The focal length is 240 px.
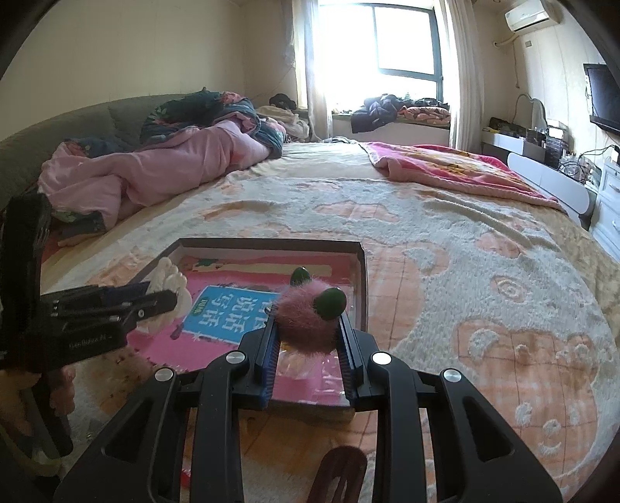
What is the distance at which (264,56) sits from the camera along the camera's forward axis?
6.899 ft

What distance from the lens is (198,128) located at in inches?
30.13

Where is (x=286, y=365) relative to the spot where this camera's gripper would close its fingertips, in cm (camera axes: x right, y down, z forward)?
(-1.8, 5.6, 5.3)

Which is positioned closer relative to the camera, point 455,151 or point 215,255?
point 215,255

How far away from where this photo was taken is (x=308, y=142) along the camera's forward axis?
229.3 centimetres

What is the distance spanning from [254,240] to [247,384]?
289 mm

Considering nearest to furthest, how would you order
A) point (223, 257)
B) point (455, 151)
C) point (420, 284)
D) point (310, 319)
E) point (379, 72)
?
point (310, 319)
point (420, 284)
point (223, 257)
point (455, 151)
point (379, 72)

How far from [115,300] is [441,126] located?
296.3 centimetres

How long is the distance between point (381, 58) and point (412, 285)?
343.5cm

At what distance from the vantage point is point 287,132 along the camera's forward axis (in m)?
1.978

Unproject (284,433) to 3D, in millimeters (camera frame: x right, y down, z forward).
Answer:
(-18, 135, 142)

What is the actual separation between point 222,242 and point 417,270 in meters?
0.293

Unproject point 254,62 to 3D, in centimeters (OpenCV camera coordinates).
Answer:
(-65.5, -236.7, 216.8)

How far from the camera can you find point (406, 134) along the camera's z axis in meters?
2.248

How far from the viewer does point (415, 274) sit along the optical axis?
0.992 feet

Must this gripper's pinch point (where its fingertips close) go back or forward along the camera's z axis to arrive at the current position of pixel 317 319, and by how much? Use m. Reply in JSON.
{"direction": "back", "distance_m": 0.029}

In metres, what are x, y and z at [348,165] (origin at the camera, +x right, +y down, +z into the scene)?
(0.159, -0.346, 0.871)

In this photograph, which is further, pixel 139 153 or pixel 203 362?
pixel 139 153

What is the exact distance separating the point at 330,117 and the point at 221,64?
55.67 inches

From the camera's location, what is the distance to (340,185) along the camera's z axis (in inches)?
24.88

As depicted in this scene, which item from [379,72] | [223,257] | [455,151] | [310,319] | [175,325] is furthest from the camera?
[379,72]

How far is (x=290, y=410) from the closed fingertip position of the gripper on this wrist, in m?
0.075

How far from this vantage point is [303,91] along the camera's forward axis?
2.170 meters

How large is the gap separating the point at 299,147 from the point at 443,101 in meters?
2.464

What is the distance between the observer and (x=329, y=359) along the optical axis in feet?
0.656

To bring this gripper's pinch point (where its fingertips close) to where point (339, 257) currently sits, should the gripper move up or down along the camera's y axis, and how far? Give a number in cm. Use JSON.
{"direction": "up", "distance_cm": 3.2}

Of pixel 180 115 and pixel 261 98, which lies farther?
pixel 261 98
